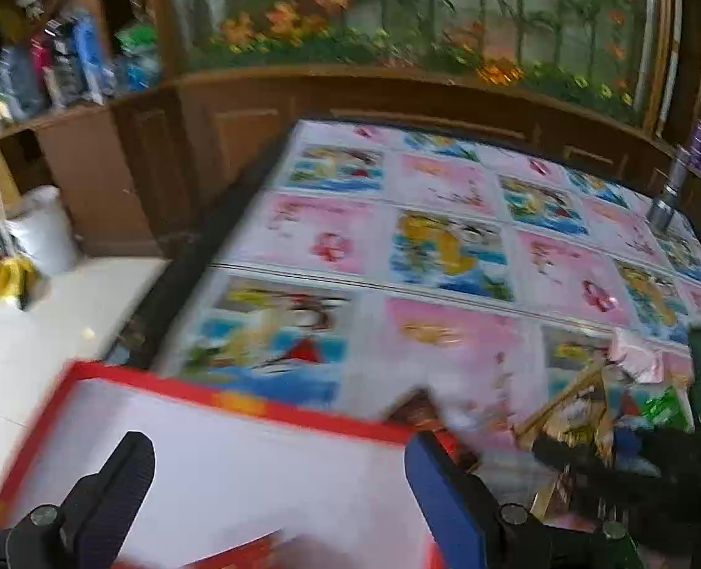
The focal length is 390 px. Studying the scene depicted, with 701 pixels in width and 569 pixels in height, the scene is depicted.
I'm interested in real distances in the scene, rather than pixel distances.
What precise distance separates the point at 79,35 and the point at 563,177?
5.386 feet

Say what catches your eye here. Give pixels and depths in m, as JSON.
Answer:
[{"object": "red-rimmed white box", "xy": [236, 461], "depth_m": 0.202}, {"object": "bucket", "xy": [45, 235], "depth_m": 1.303}]

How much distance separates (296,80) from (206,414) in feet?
3.96

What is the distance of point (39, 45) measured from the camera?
1.01m

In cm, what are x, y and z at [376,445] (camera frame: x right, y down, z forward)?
(1.8, 9.4, 21.5)

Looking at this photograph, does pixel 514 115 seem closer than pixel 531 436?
No

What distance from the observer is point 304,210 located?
0.43 meters

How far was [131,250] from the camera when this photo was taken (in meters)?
1.49

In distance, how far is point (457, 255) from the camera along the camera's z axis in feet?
1.26

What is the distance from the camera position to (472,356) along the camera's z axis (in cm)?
29.2

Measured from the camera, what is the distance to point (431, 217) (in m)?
0.43

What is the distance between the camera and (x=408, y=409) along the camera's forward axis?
0.24m

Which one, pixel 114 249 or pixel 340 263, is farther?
pixel 114 249

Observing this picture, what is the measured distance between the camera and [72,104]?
106.8 cm

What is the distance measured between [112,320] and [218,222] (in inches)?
45.06

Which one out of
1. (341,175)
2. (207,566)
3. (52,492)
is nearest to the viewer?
(207,566)

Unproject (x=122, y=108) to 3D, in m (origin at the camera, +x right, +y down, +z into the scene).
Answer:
(-0.760, -0.658, 1.090)

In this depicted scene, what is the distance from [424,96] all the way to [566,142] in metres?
0.56
